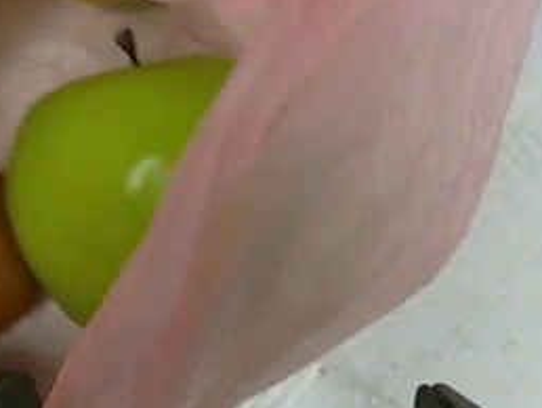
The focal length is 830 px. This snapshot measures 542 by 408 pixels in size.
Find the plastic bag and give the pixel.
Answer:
(370, 85)

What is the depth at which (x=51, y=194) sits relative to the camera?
20.1 centimetres

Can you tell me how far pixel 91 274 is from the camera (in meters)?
0.203

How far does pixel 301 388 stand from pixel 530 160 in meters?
0.111

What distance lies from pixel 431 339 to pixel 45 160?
149 mm

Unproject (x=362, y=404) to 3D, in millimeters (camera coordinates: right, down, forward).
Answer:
(31, 69, 279)

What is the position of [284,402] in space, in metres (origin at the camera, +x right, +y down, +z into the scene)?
(0.005, 0.067, 0.273)

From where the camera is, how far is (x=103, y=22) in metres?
0.256

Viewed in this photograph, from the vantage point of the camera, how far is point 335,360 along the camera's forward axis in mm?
277

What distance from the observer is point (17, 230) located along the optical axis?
0.210 metres

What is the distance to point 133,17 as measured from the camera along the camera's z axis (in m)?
0.250

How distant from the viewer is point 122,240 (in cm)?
20.0

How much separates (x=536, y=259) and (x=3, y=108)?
0.184 m

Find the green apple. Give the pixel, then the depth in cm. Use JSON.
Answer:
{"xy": [97, 179], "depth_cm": 19.8}

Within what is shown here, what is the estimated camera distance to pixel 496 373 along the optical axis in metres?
0.289
